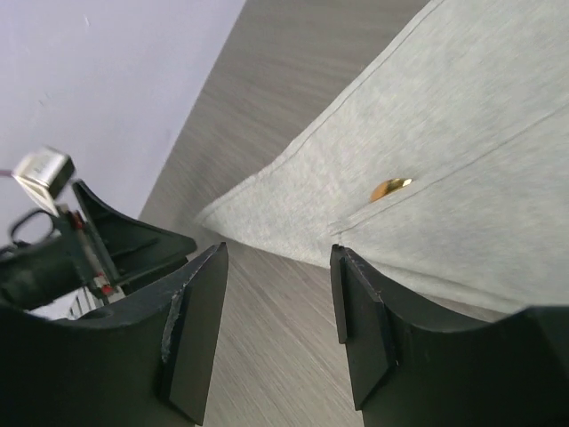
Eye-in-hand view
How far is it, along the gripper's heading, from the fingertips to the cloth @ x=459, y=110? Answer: 5.9 inches
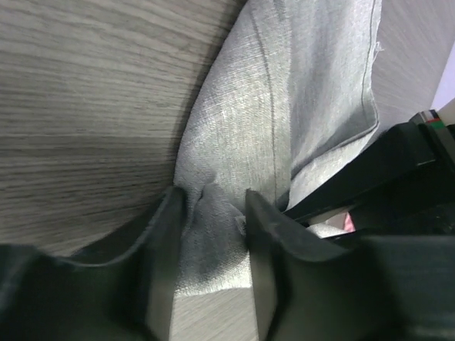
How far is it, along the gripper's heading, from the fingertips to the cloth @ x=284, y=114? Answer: 1.8 inches
